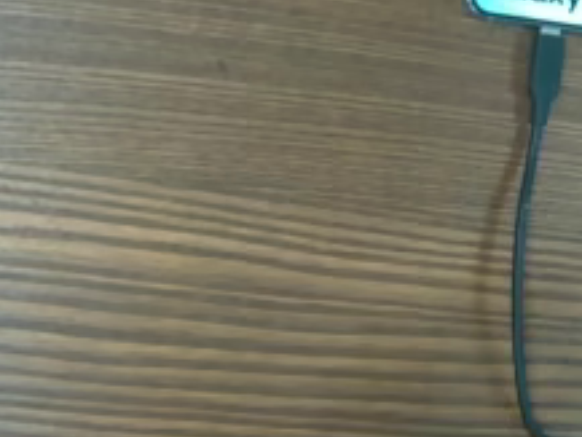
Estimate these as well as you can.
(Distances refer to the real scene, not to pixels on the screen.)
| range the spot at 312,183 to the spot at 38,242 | 9.4 centimeters |
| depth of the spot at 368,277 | 32.2 centimeters |
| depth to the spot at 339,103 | 31.7 centimeters |
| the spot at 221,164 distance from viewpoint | 31.2 centimeters |
